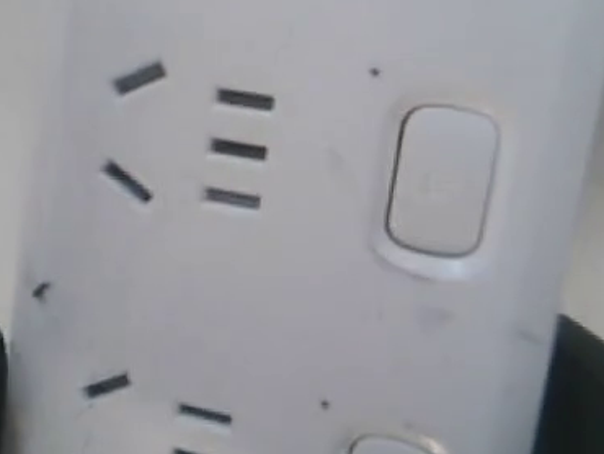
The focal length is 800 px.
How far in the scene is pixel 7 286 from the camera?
0.596 ft

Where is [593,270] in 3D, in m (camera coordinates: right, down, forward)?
(0.055, 0.008, 0.158)

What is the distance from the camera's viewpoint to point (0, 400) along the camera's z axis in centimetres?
11.2

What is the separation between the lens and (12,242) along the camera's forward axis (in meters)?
0.177

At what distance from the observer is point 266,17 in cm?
8.2

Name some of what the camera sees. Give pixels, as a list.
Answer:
- strip [275, 213]

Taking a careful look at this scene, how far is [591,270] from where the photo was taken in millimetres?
159

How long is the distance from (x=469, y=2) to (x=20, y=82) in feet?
0.372

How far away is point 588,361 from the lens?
0.103 meters

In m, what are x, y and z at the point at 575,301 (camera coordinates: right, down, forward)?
(0.053, 0.014, 0.161)

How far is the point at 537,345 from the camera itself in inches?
3.53

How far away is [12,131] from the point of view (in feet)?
0.549
